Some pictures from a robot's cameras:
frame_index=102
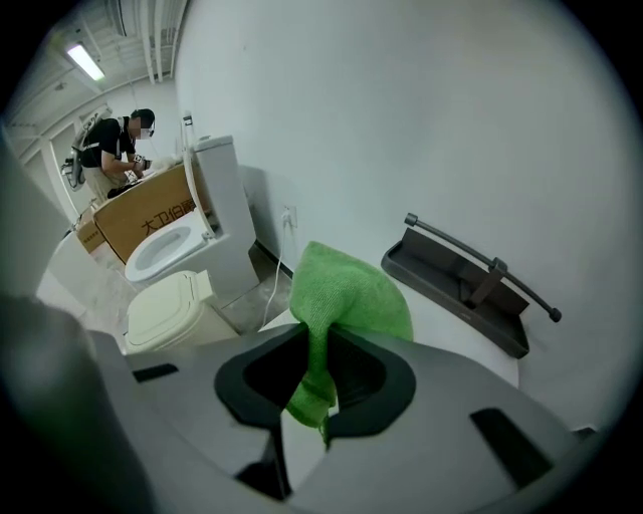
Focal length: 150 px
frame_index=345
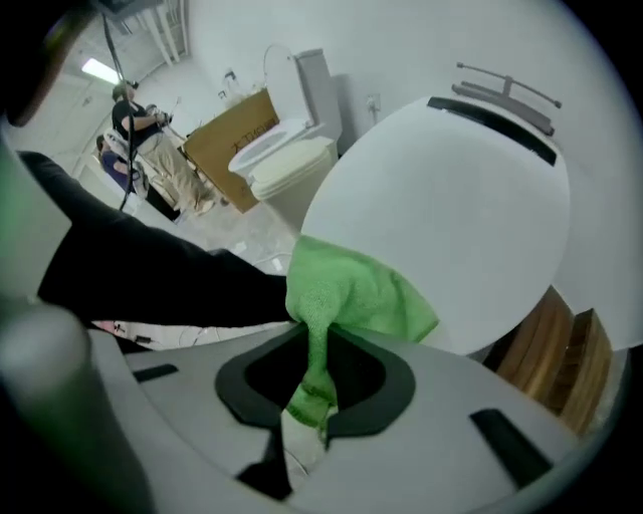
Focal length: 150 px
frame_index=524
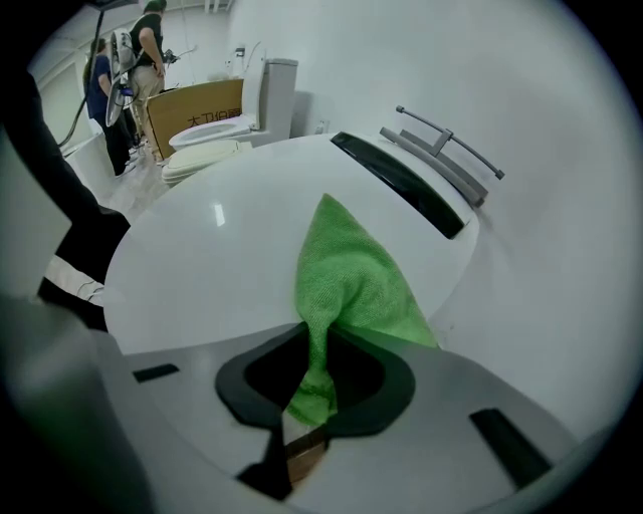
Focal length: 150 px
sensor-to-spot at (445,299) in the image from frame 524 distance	0.123 m
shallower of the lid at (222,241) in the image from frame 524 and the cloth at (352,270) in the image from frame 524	the cloth
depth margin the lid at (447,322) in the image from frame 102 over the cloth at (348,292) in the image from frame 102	0.050 m
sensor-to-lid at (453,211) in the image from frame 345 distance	0.138 m
